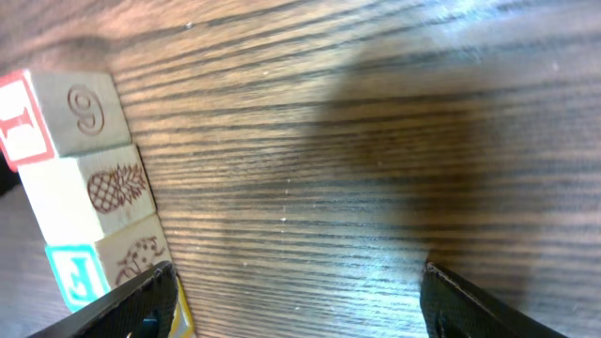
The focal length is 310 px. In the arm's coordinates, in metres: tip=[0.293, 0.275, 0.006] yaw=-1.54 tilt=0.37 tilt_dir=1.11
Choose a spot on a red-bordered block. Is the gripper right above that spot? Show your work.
Red-bordered block: pixel (25, 145)
Where the gripper would land: (312, 253)
Offset right in the image ≈ -0.096 m
Offset up in the image ≈ 0.039 m
Image right, in the arm's axes = (cos(yaw), sin(yaw)) = (cos(-1.54), sin(-1.54)) = (0.031, -1.000)
Image up, in the arm's axes = (-sin(yaw), cos(yaw)) = (1.000, 0.031)
Move = offset right * image right + offset up * image up = -0.096 * (0.031, -1.000) + 0.039 * (1.000, 0.031) = (0.036, 0.097) m
Goal = tip + move = (0.293, 0.275) + (0.036, 0.097) = (0.329, 0.372) m
Distance to move = sqrt(0.036^2 + 0.097^2) = 0.103 m
Lined up (within 0.02 m)? 0.103 >= 0.02, so no
